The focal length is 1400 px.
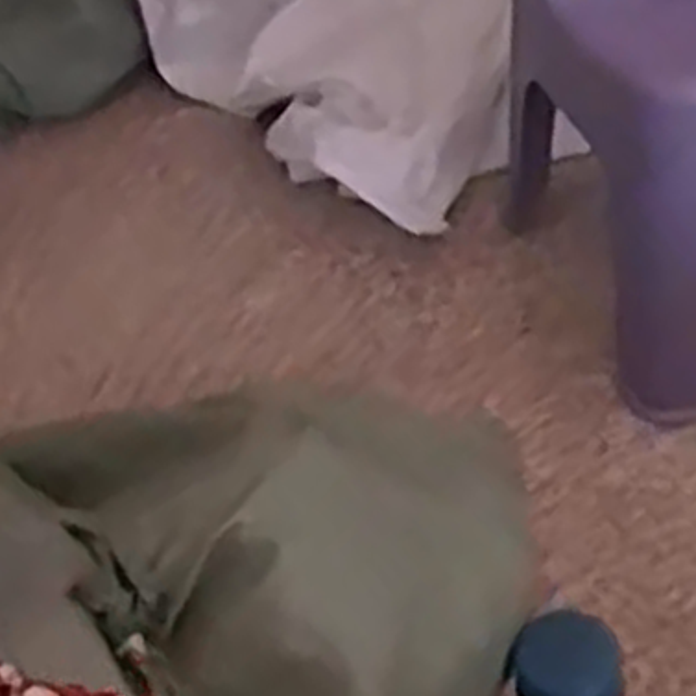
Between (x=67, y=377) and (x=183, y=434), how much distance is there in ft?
1.623

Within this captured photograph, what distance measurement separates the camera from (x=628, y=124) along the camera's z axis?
119.9cm

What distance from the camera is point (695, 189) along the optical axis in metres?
1.155

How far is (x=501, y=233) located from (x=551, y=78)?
18.5 cm

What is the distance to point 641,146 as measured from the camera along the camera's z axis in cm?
119.7

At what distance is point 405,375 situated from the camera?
4.350ft

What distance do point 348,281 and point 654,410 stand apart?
0.329 m

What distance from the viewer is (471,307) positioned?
134.0 centimetres

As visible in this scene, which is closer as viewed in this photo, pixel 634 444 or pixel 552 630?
pixel 552 630

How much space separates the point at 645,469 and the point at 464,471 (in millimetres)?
283

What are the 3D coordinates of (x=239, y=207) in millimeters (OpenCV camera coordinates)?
(-116, -150, 1493)

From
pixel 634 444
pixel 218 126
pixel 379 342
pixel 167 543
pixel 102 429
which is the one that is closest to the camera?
pixel 167 543

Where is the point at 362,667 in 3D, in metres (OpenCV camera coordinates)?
(0.008, 0.165, 0.749)

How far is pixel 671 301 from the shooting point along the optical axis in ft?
3.894

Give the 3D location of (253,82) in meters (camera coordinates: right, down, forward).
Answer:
(-0.103, -0.288, 1.506)

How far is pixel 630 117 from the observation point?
3.923 feet

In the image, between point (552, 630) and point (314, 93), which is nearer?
point (552, 630)

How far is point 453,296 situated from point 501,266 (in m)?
0.069

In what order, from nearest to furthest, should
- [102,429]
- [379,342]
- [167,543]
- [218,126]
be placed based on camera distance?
[167,543] < [102,429] < [379,342] < [218,126]

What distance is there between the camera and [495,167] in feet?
4.767

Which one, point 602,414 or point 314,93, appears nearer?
point 602,414

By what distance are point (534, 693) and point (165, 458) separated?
25.5 centimetres

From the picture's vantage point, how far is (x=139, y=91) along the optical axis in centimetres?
161.3
